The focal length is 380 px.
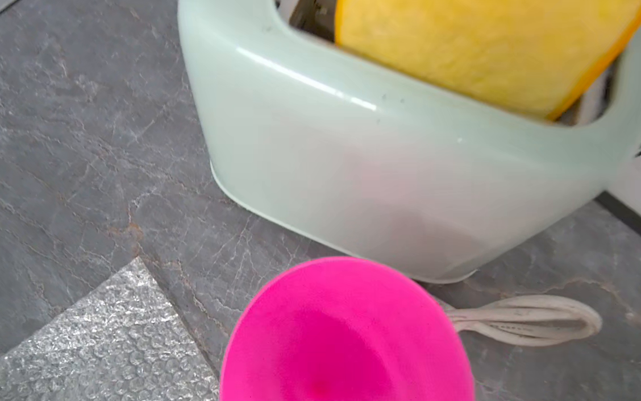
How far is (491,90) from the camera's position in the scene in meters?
0.183

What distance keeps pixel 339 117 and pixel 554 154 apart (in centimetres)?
8.8

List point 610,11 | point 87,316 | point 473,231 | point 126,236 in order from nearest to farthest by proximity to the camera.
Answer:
point 610,11 → point 473,231 → point 87,316 → point 126,236

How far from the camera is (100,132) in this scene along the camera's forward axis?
1.088ft

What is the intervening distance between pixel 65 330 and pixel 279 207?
7.35 inches

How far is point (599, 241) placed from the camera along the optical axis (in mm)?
334

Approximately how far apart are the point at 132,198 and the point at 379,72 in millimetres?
236

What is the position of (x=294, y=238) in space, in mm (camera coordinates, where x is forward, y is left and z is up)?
(312, 23, -30)

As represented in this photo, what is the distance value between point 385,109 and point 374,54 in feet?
0.107

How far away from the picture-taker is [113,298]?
0.277m

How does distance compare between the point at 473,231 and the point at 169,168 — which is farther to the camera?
the point at 169,168

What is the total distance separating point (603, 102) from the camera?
180mm

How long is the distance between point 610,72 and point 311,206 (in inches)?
6.17

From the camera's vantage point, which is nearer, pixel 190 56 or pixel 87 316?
pixel 190 56

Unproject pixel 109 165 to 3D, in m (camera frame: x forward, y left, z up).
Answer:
(0.320, 0.185, 0.028)

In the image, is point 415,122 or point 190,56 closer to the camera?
point 415,122

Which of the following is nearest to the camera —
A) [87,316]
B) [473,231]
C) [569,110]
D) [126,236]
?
[569,110]

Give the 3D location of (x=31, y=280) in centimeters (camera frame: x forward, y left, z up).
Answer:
(27.6, 23.1, -5.9)

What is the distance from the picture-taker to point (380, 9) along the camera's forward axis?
17.4cm

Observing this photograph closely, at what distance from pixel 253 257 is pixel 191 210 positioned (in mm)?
65

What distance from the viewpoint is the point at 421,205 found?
0.212 metres

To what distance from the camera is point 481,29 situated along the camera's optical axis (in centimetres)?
16.8

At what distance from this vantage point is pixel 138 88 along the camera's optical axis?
1.157 feet
